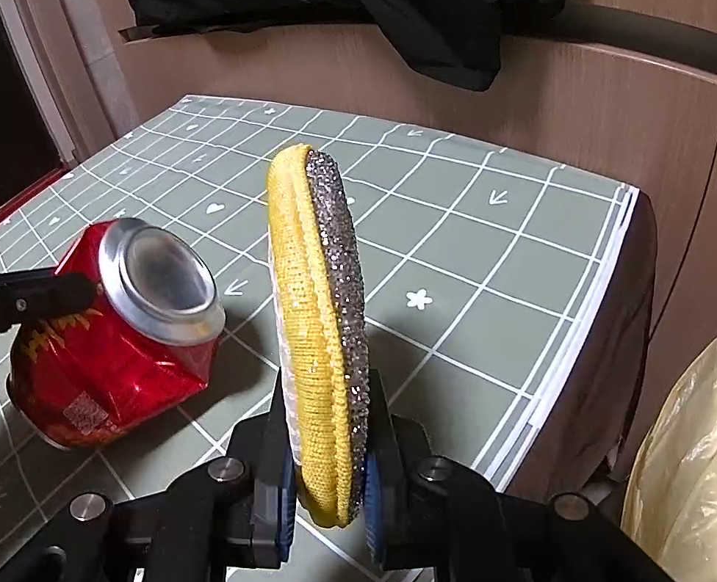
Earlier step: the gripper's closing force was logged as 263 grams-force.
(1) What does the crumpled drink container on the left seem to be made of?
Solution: Thin metal
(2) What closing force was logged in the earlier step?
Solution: 263 grams-force
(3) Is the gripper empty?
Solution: No
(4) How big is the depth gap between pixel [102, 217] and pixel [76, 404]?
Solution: The gap is 204 mm.
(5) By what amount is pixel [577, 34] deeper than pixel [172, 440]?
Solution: The gap is 41 mm.
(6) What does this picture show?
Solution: A black gripper holds a yellow and grey scrubbing sponge upright over a green table with a white grid pattern, while a dented red can is tilted at the left next to a black tool or gripper part.
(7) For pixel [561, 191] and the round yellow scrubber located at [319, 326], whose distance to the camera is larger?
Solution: The more distant is pixel [561, 191].
